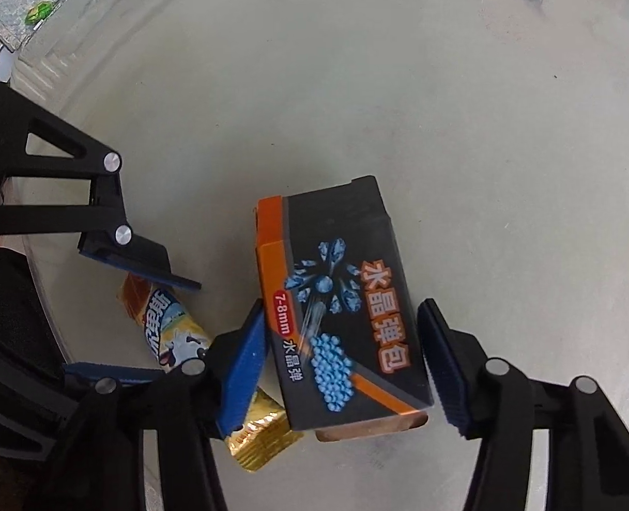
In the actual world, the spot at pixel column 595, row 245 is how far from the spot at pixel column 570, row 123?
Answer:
about 7.3cm
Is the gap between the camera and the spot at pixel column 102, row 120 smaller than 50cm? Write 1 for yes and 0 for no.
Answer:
1
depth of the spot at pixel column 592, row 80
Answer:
about 12.5cm
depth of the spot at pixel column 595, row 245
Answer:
about 10.9cm
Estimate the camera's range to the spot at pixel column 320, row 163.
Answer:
about 14.9cm
